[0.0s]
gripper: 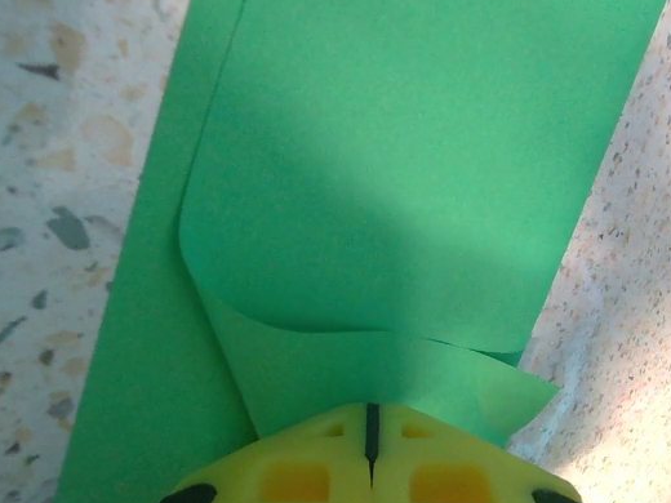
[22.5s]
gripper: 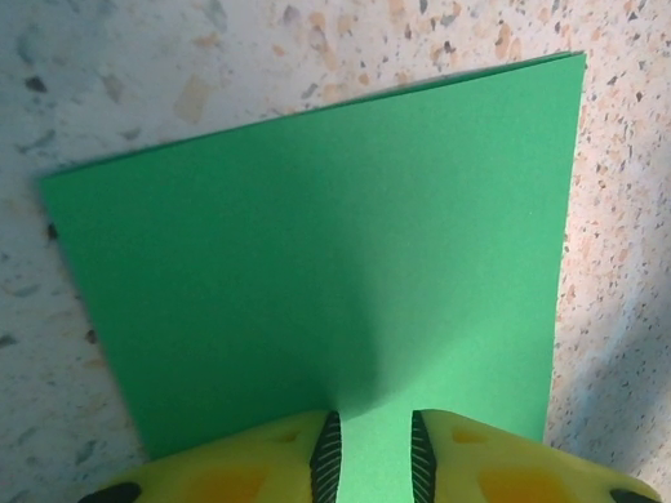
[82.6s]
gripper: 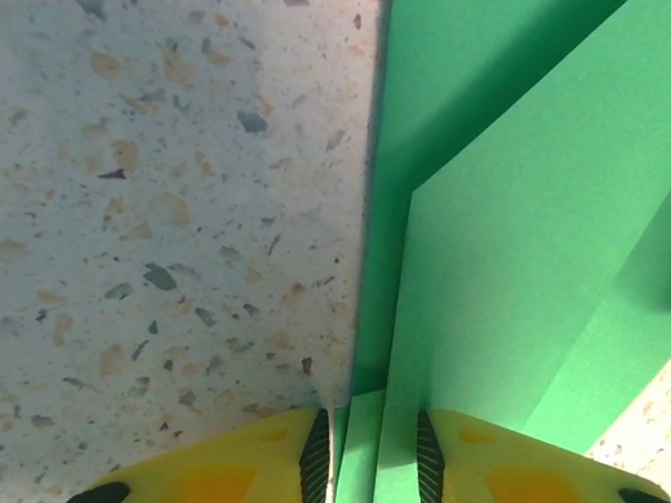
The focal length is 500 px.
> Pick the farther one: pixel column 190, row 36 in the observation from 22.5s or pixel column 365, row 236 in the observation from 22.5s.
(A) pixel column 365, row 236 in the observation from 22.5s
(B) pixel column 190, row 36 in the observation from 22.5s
A
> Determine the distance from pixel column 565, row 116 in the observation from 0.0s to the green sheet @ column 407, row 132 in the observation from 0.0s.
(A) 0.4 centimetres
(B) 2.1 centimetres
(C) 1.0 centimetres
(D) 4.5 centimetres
D
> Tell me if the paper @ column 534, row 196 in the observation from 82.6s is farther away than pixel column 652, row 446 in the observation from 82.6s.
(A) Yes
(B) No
B
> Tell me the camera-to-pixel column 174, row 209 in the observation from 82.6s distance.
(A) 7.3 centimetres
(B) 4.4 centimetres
A
